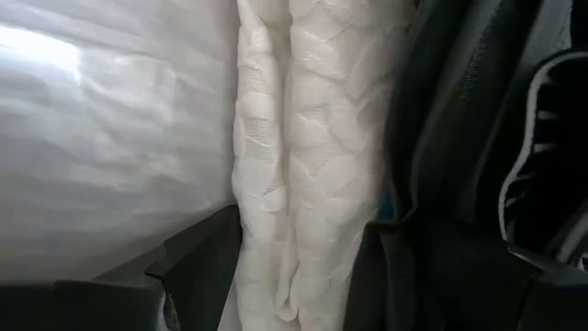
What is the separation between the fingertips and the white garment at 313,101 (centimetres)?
4.3
